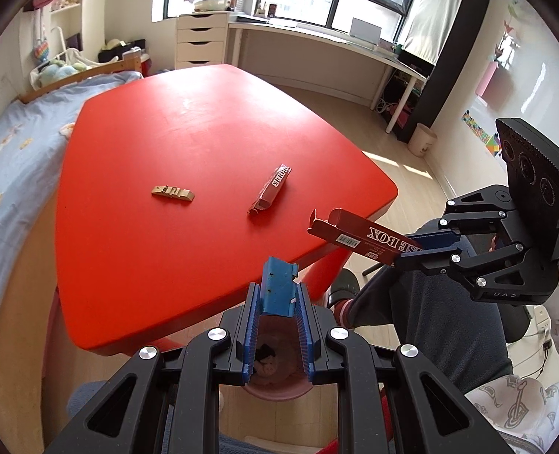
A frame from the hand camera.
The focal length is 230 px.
(1) Need depth of the cream waste bin @ (422, 139) from the camera. Tell me briefly.
Solution: Close to 55.0 inches.
(2) What's the camera's distance to the small blue box @ (278, 290)? Tell me briefly.
Solution: Roughly 4.7 inches.
(3) Along the viewing direction, how far away is the red table @ (201, 133)? Tell me briefly.
Solution: Roughly 13.8 inches.
(4) Of the two, the surface at (344, 133) and the surface at (361, 201), which is closest to the camera? Tell me briefly.
Solution: The closer one is the surface at (361, 201).
(5) distance from camera to the surface at (291, 70)? Tell me briefly.
Solution: About 66.1 inches.
